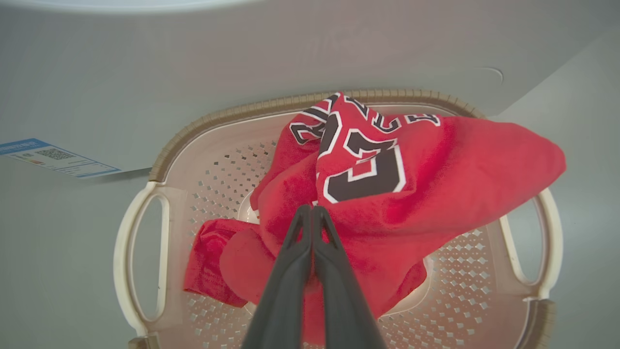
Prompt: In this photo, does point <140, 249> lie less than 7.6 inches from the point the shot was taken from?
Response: no

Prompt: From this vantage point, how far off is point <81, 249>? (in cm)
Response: About 23.9 centimetres.

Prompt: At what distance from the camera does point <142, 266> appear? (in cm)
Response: Roughly 25.4 centimetres from the viewpoint.

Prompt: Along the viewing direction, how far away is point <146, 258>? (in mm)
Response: It's about 258 millimetres away.

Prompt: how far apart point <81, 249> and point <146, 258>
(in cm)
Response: Roughly 6.4 centimetres in a straight line.

